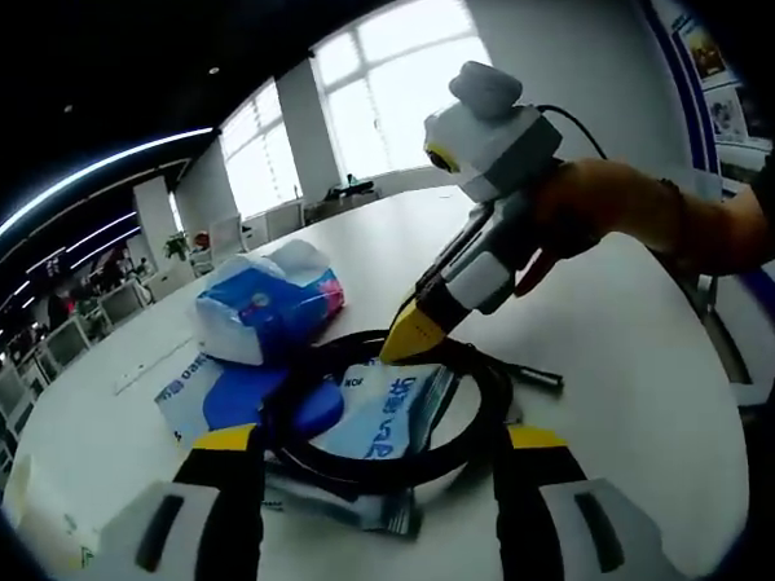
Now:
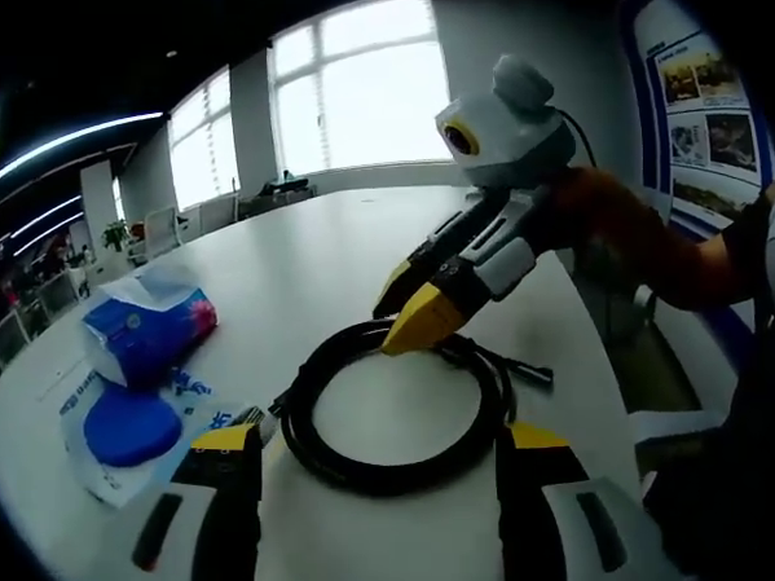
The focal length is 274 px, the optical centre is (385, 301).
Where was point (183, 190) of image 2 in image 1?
[242, 201]
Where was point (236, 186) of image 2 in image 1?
[298, 194]
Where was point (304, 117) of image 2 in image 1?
[360, 121]
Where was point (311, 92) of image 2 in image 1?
[363, 97]
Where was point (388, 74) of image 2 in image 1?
[437, 73]
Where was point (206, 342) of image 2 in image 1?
[336, 322]
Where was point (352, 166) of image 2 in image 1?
[415, 166]
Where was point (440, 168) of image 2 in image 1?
hidden
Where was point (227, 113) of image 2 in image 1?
[279, 123]
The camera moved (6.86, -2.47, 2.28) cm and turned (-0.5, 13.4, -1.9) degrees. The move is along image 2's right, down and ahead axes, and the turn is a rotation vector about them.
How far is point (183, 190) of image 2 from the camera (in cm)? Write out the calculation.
Match in image 1: (242, 201)
Lens distortion: too large to triangulate
Estimated depth ≈ 291.9 cm
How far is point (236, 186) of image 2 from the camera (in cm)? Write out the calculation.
Match in image 1: (298, 194)
Lens distortion: too large to triangulate
Estimated depth ≈ 257.5 cm
